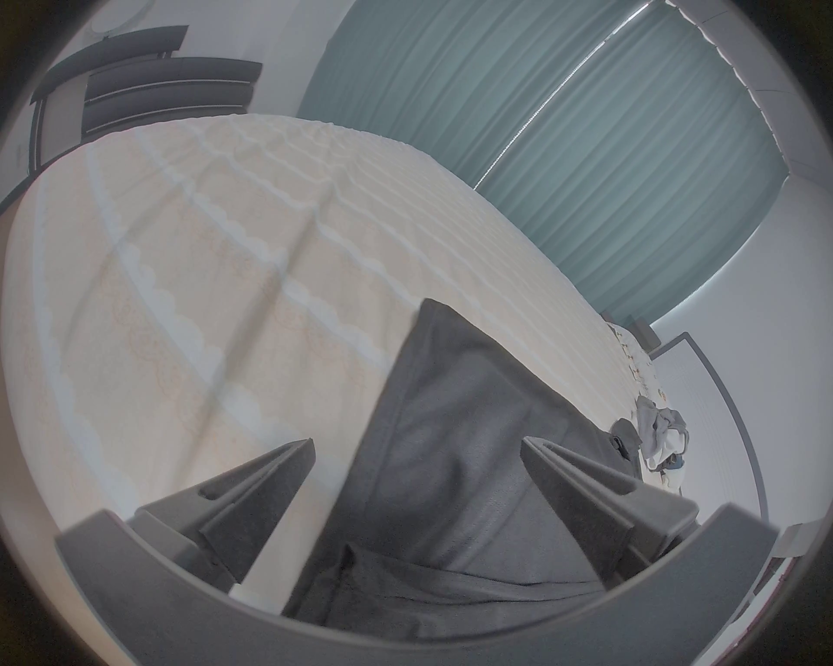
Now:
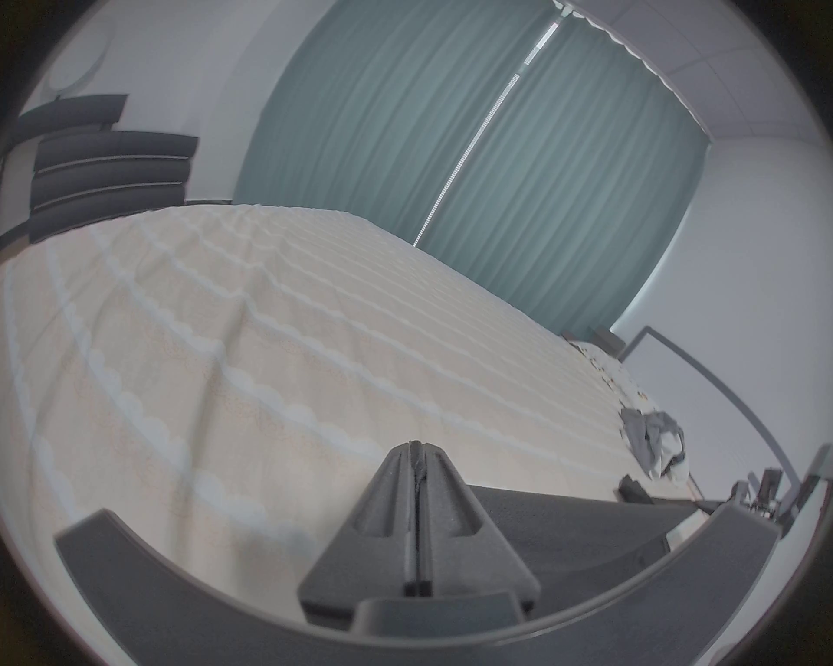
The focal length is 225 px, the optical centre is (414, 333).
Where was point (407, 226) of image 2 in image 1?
[468, 172]
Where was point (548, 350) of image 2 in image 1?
[584, 317]
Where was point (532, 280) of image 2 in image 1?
[584, 252]
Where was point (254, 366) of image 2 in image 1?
[340, 228]
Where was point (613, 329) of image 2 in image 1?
[653, 326]
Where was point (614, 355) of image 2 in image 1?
[647, 350]
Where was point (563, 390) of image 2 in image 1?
[589, 350]
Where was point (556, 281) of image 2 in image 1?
[608, 259]
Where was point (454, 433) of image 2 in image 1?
[490, 325]
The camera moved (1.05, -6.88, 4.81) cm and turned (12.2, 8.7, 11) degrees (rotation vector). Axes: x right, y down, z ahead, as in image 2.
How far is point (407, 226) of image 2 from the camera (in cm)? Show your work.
Match in image 1: (468, 172)
Lens distortion: too large to triangulate
Depth ≈ 146.3 cm
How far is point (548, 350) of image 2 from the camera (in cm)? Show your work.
Match in image 1: (584, 317)
Lens distortion: too large to triangulate
Depth ≈ 75.9 cm
